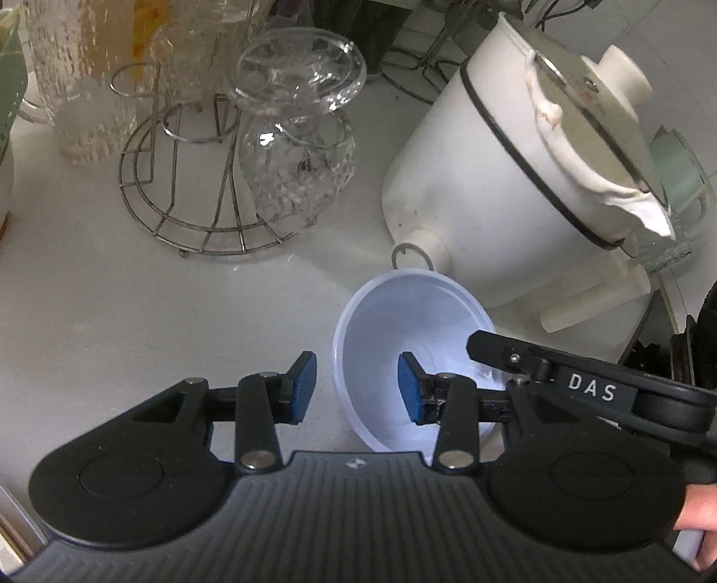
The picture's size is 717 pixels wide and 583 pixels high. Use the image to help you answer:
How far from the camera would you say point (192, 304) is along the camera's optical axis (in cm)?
19.0

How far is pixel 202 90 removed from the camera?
0.196 metres

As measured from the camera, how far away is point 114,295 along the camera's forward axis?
17.0 cm

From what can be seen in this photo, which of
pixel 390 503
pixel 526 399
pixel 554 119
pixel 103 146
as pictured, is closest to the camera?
pixel 390 503

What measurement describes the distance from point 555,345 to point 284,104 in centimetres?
33.2

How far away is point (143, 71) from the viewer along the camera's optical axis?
0.527ft

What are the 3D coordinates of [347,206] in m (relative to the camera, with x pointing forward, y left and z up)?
(0.267, 0.008, 0.061)

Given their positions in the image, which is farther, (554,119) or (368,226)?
(368,226)

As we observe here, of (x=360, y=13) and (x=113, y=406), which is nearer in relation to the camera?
(x=113, y=406)

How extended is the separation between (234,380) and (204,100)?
0.207 m

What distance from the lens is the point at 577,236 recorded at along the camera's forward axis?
15.9cm

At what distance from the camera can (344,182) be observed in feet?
0.605

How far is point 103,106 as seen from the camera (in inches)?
6.78

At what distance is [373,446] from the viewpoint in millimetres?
155

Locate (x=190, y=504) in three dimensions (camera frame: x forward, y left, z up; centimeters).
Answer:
(4.3, 2.9, -3.8)

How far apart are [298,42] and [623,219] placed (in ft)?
0.610

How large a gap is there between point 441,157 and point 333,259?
104 millimetres

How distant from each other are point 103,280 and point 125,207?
0.056 meters

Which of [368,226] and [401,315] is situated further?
[368,226]

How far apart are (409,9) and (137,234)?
328 millimetres

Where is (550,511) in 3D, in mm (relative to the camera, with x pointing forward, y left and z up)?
(40, -33, -39)

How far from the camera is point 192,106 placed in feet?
0.743

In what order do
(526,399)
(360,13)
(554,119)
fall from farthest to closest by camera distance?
1. (360,13)
2. (554,119)
3. (526,399)
